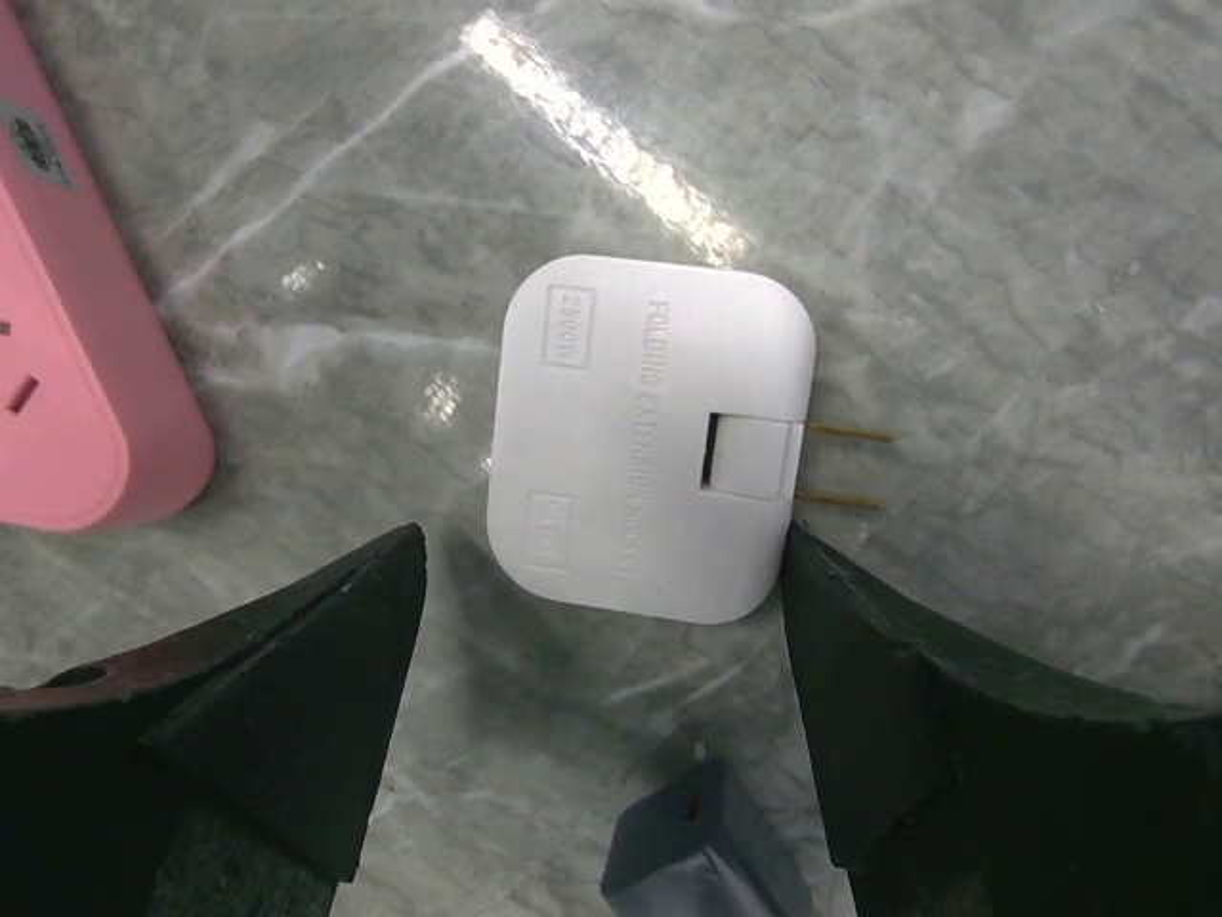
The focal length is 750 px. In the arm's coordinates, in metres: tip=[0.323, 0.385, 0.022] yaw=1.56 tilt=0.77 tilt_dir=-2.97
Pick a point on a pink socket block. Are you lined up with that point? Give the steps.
Pink socket block: pixel (104, 428)
Going straight down, the gripper lands at: (598, 547)
Error right in the picture ≈ -0.087 m
Error up in the picture ≈ 0.024 m
Picture right, in the arm's axes = (cos(yaw), sin(yaw)) = (cos(1.56), sin(1.56)) = (0.011, 1.000)
Picture up, in the arm's axes = (-sin(yaw), cos(yaw)) = (-1.000, 0.011)
Move = error right × picture right + error up × picture up = -0.087 × (0.011, 1.000) + 0.024 × (-1.000, 0.011) = (-0.025, -0.087) m
New position = tip + move = (0.323, 0.385) + (-0.025, -0.087) = (0.298, 0.298) m
Length of the move = √((-0.025)² + (-0.087)²) = 0.091 m
Lined up (within 0.02 m)? 0.091 ≥ 0.02, so no
